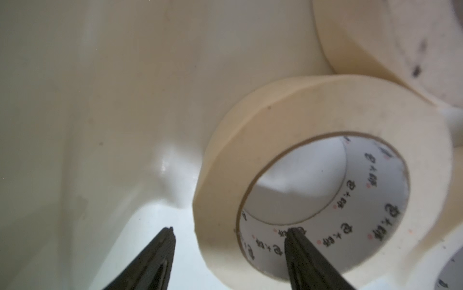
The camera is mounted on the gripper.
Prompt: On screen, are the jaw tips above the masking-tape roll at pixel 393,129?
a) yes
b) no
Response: b

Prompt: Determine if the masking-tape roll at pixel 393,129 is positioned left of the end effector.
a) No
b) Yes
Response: a

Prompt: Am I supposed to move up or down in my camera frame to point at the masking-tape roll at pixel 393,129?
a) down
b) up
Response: b

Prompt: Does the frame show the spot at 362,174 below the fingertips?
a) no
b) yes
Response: a

